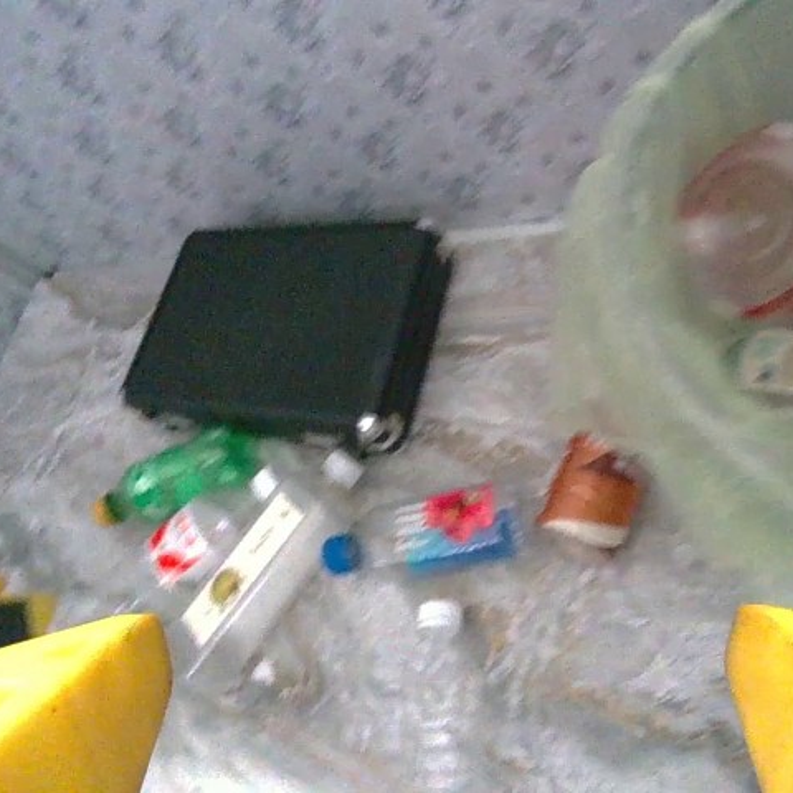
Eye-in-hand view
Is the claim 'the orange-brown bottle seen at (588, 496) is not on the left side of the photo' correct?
yes
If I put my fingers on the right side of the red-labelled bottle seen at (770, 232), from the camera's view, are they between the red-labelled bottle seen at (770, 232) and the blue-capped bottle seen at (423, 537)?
no
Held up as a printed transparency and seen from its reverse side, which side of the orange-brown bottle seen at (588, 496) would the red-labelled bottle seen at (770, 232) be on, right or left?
left
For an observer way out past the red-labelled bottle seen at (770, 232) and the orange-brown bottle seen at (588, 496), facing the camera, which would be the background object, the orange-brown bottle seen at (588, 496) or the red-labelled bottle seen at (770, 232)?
the red-labelled bottle
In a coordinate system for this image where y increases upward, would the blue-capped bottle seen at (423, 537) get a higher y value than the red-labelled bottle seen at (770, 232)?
no
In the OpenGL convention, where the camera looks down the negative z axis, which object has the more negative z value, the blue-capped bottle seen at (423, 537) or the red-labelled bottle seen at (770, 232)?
the blue-capped bottle
